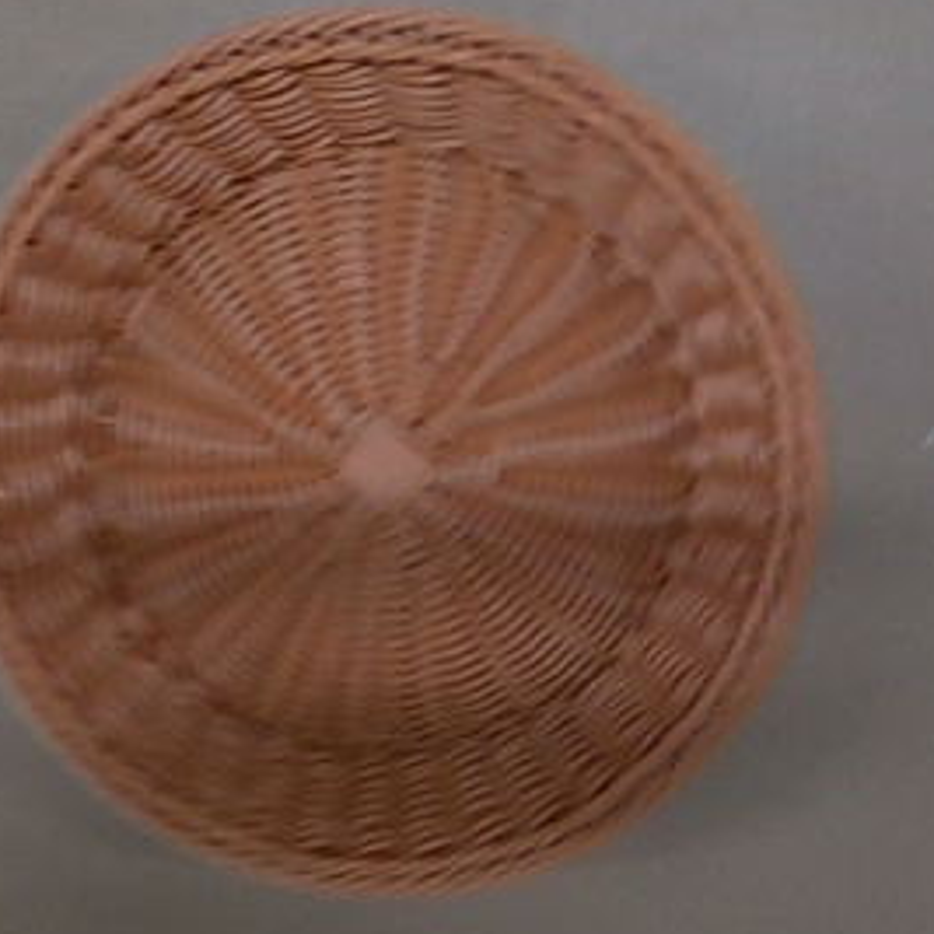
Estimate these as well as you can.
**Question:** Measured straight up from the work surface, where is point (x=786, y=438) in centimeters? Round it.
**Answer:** 6

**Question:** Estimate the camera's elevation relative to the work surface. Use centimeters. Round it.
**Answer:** 49

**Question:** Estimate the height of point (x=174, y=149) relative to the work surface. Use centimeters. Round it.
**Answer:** 4

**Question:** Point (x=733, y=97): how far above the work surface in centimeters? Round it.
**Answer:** 0

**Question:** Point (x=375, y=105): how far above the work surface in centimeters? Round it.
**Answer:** 3

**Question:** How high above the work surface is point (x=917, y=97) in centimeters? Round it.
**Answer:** 0

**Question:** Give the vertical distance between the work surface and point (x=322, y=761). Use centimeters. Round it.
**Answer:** 2

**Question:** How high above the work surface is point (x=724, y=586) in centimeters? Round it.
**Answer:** 4

